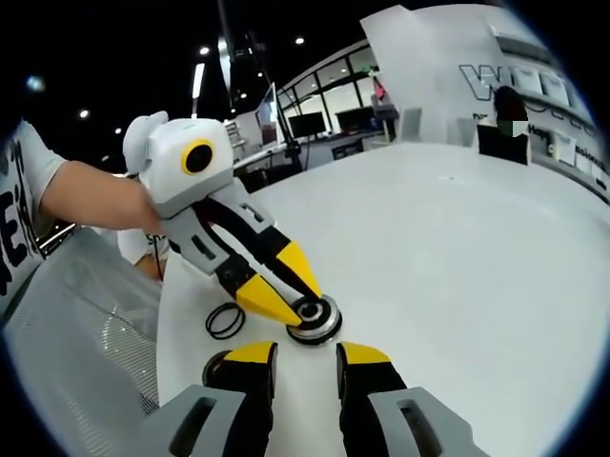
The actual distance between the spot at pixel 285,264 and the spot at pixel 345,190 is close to 30.3 centimetres.
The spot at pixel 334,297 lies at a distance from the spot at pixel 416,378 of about 10.2 centimetres.
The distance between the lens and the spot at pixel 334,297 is 17.8 centimetres.
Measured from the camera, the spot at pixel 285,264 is 14.8 centimetres away.
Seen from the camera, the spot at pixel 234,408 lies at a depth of 4.5 centimetres.
